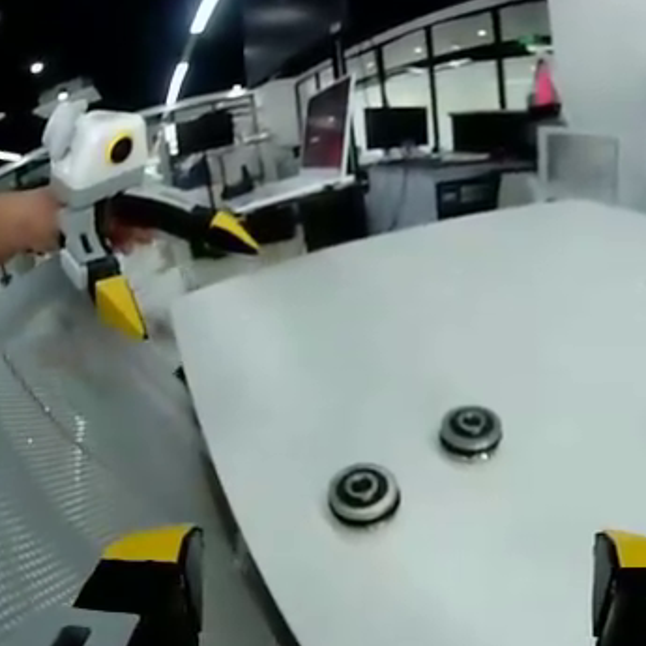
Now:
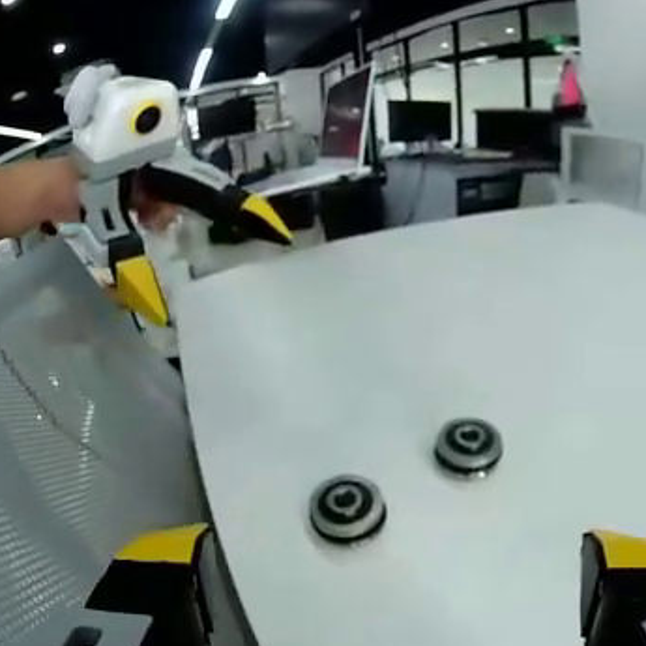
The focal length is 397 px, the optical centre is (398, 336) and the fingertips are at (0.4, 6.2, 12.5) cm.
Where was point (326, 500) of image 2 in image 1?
[344, 487]
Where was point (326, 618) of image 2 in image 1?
[352, 598]
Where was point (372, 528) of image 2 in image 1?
[387, 511]
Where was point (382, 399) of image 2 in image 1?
[385, 394]
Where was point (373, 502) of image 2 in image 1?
[388, 487]
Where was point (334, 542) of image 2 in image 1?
[353, 525]
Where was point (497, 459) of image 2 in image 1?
[497, 441]
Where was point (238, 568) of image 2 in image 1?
[263, 557]
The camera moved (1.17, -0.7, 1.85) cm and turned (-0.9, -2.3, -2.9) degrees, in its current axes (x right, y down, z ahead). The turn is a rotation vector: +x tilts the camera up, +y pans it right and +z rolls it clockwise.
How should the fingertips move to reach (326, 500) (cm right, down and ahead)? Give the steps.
Same point in image 1: (344, 487)
Lens distortion: large, but it mostly cancels out here
Corrected for the turn = (344, 487) rotated by (0.9, 2.3, 2.9) degrees = (353, 477)
Parallax in x = 353 − 326 = 27 px
Pixels from centre = 353 − 398 = -45 px
Depth = (focal length × move right − pixels from centre × move ahead) / parallax = (397 × 1.17 − (-45) × 1.85) / 27 = (464.49 − (-83.25)) / 27 = 547.74 / 27 = 20.3 cm
Right of the camera ≈ -3.9 cm
Down from the camera ≈ 9.1 cm
From the fingertips = (right, down, depth) − fingertips = (-3.9, 9.1, 20.3) − (0.4, 6.2, 12.5) = (-4.3, 2.9, 7.8) cm
Would closing now pinch that exact spot? no
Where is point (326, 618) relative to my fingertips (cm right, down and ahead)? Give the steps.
Same point in image 1: (352, 598)
Lens distortion: too large to triangulate
Depth by eye ≈ 16.1 cm
Right of the camera ≈ -3.6 cm
Down from the camera ≈ 14.2 cm
From the fingertips = (right, down, depth) − fingertips = (-3.6, 14.2, 16.1) − (0.4, 6.2, 12.5) = (-4.0, 8.0, 3.6) cm
Would closing now pinch that exact spot? no
